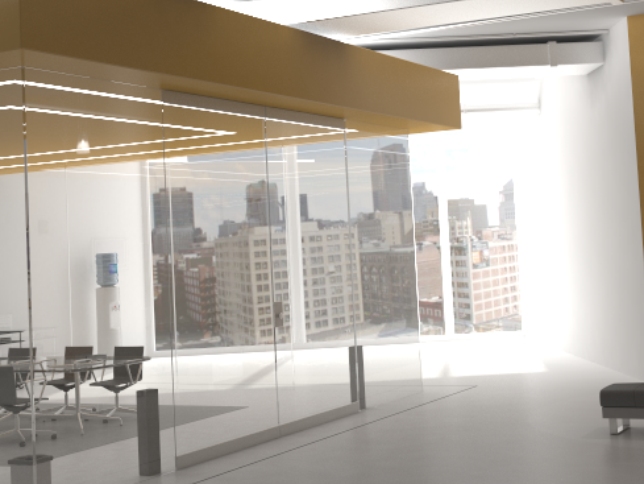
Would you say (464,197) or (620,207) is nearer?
(620,207)

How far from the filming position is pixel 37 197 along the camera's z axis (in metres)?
8.80

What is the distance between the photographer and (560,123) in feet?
59.5

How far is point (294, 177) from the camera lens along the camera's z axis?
12.2 meters

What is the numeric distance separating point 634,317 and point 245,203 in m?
5.93

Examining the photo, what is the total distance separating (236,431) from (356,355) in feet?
8.27

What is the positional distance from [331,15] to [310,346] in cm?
346

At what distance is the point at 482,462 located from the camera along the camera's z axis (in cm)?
975

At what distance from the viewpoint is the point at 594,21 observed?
14.4m

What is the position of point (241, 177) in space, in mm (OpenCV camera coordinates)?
(-774, -626, 11292)

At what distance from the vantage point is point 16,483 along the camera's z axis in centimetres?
875

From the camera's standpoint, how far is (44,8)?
820cm

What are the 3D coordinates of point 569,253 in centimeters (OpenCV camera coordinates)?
(384, 18, 1808)

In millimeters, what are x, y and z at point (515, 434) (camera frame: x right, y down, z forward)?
(1818, 1797, 11052)

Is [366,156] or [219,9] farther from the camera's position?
[366,156]

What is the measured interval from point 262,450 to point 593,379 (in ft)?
18.7

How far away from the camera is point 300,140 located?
40.5 ft

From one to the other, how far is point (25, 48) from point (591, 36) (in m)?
9.47

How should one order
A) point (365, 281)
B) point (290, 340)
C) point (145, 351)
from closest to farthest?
1. point (145, 351)
2. point (290, 340)
3. point (365, 281)

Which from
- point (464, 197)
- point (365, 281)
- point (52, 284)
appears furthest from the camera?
point (464, 197)

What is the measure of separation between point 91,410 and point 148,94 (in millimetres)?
2705

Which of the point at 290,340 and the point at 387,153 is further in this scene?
the point at 387,153

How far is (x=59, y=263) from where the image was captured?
8991 mm
